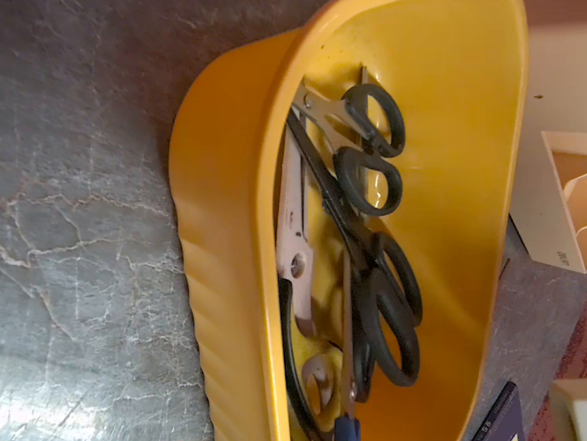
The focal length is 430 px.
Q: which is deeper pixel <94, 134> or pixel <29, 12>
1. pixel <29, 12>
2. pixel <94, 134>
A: 2
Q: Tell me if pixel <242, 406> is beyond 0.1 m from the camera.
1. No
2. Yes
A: 2
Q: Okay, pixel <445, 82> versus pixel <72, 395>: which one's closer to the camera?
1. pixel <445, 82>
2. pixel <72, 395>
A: 2
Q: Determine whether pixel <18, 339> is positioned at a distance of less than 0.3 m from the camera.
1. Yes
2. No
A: 1
